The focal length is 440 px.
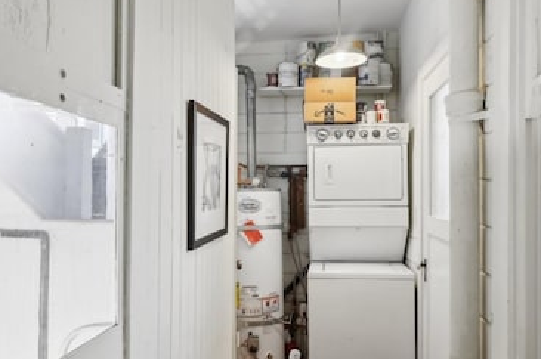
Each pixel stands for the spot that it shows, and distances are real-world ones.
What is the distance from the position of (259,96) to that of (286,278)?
4.86ft

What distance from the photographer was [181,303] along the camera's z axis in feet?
4.95

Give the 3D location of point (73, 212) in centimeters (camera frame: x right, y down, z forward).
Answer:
(-39, 7, 88)

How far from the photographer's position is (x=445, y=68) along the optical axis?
2073 millimetres

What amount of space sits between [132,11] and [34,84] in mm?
456

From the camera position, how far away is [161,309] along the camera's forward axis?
4.34 ft

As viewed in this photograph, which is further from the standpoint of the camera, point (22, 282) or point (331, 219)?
point (331, 219)

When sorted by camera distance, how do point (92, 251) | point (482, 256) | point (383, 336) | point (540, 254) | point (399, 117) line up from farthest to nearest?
1. point (399, 117)
2. point (383, 336)
3. point (482, 256)
4. point (540, 254)
5. point (92, 251)

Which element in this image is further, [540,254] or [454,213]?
[454,213]

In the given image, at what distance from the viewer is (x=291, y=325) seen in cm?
341

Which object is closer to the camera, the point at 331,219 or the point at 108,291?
the point at 108,291

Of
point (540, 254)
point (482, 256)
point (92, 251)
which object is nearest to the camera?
point (92, 251)

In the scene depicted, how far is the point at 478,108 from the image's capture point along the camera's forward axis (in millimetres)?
1404

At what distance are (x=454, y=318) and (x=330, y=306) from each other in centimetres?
129

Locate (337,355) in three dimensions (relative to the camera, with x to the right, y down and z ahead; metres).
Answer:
(0.41, 1.07, 2.62)

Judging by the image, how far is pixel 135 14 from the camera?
1.14m

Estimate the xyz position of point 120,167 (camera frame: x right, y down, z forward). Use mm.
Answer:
(-359, -26, 1071)

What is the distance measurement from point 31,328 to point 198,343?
1.06 meters

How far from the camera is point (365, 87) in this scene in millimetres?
3242

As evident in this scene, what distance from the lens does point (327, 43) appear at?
11.5 feet

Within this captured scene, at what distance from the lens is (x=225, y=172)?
82.5 inches

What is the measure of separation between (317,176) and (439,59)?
1054 mm

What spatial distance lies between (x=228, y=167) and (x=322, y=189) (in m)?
0.87
